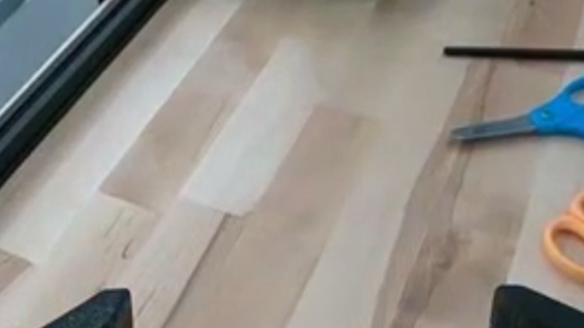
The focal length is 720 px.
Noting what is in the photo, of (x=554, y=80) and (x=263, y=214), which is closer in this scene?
(x=263, y=214)

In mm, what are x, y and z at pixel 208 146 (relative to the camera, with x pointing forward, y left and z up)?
(414, 49, 10)

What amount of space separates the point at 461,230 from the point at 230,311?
4.96 inches

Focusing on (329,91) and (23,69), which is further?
(23,69)

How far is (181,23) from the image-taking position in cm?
49.3

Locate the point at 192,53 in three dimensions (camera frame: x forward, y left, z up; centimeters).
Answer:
(47.1, 6.6, 7.2)

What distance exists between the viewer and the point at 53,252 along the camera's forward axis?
0.366 meters

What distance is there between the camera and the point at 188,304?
13.51 inches

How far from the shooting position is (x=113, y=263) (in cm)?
36.0

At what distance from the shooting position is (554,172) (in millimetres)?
396

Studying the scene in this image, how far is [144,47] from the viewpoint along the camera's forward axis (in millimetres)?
478

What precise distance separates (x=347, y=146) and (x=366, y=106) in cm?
3.6

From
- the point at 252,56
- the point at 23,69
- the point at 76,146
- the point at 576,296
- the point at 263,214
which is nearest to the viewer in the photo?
the point at 576,296

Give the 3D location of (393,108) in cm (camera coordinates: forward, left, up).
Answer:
(43.2, -6.0, 3.2)

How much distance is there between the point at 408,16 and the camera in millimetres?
491

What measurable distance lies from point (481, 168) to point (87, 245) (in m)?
0.217

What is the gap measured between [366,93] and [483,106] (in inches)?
2.72

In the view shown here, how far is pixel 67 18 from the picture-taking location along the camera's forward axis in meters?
1.947

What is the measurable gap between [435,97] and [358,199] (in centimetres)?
9.3

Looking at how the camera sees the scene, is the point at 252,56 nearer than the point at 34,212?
No

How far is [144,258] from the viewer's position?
1.188 ft

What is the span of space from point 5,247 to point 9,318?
0.045 m

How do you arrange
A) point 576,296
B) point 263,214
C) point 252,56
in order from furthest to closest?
point 252,56, point 263,214, point 576,296
